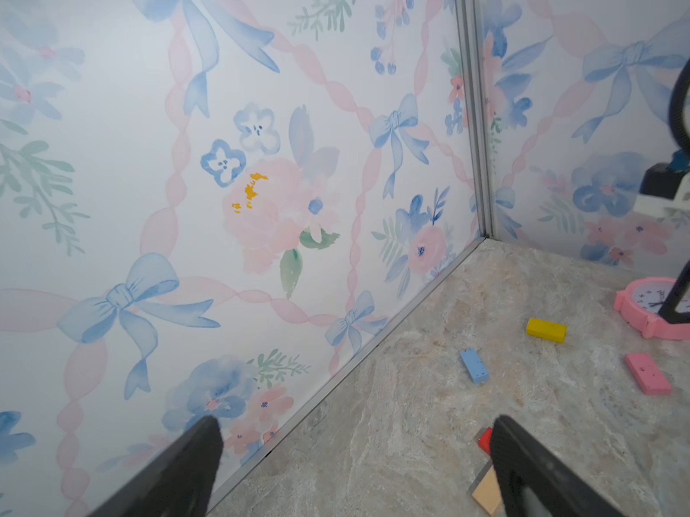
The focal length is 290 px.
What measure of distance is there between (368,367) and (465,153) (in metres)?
0.563

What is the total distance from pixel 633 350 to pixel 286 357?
613 millimetres

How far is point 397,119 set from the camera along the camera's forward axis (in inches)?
23.92

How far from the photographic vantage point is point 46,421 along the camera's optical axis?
1.303 ft

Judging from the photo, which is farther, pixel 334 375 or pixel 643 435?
pixel 334 375

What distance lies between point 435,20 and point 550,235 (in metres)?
0.552

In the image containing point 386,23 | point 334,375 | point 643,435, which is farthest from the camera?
point 334,375

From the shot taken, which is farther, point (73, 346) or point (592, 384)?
point (592, 384)

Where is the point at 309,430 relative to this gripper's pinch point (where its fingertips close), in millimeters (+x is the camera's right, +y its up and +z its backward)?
(-71, -262, -469)

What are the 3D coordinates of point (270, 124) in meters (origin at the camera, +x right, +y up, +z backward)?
(-0.119, 0.200, -0.473)

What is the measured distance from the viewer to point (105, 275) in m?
0.399

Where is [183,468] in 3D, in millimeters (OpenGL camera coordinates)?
(-41, -51, -76)

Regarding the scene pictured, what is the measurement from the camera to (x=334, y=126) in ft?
1.751

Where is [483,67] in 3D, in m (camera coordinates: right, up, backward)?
(0.320, 0.411, -0.658)

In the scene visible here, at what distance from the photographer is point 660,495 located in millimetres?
329

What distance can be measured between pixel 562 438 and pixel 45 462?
72.3cm

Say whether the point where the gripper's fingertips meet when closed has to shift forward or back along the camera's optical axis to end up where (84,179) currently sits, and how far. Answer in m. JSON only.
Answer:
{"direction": "forward", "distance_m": 0.274}

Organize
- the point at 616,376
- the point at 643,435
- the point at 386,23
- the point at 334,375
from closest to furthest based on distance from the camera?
1. the point at 643,435
2. the point at 616,376
3. the point at 386,23
4. the point at 334,375

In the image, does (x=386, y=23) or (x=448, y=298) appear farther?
(x=448, y=298)

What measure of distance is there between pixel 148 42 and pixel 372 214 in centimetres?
42.8

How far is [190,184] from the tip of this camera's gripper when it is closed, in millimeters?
432

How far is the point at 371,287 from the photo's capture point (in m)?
0.670

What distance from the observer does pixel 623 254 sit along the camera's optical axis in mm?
619

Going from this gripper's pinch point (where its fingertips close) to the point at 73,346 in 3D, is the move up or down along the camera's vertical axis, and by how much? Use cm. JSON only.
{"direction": "down", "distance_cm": 5.7}

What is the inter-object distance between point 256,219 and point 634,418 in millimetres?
635

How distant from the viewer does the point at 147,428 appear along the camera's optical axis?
46.8cm

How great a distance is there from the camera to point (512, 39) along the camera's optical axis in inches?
23.20
